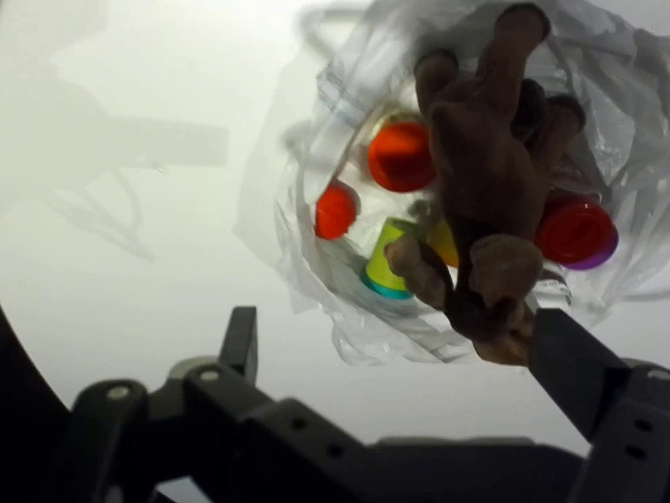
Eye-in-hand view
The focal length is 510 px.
Give me the depth of the orange-lidded tub at pixel (401, 157).
A: 65.6 cm B: 36.7 cm
=> B
Check: point (96, 154) nearer than 70 cm to camera?
A: No B: Yes
=> B
Let me check the distance from point (627, 388) to the orange-lidded tub at pixel (401, 157).
A: 56.7 cm B: 27.0 cm
=> B
For the log: distance between point (93, 276) and point (162, 263)?
A: 21.7 cm B: 35.9 cm C: 13.1 cm D: 7.9 cm
=> D
